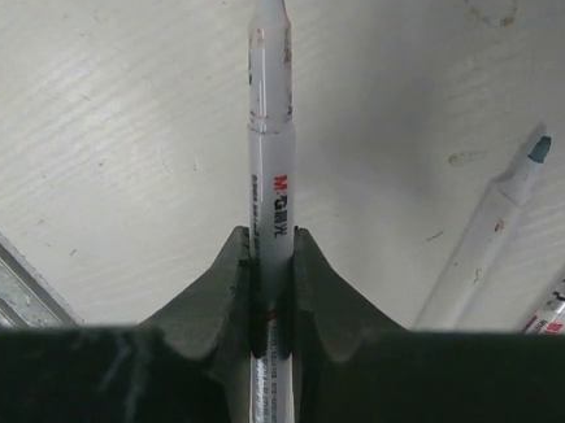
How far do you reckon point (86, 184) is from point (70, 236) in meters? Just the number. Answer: 0.030
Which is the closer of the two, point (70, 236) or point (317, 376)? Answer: point (317, 376)
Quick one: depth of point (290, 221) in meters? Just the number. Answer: 0.112
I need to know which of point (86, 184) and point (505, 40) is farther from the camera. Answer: point (86, 184)
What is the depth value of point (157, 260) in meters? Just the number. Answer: 0.207
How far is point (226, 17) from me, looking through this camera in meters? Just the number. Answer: 0.145
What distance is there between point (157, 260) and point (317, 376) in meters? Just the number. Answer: 0.155
